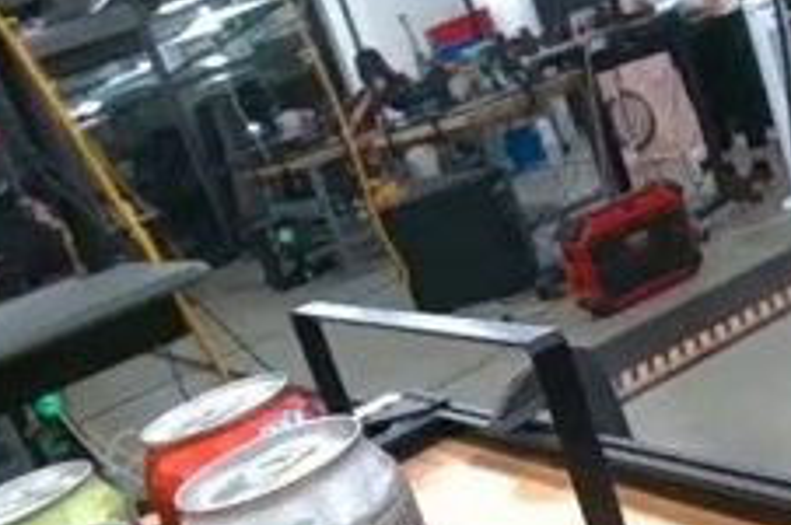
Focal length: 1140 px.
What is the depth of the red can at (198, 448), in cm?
38.7
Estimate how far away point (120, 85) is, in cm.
480.9
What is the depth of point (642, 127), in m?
4.547
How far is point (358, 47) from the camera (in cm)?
491.5
